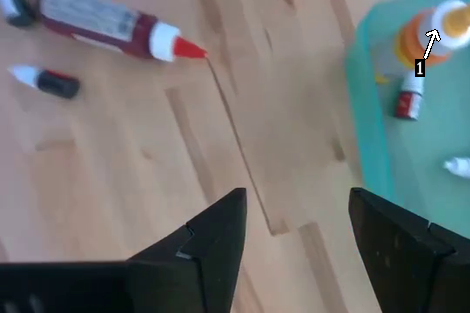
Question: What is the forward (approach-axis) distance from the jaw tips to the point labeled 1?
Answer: Approx. 0.08m

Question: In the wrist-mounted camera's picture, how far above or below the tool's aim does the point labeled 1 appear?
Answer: Up: 0.07m

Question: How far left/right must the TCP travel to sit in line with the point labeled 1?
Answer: Right: 0.08m

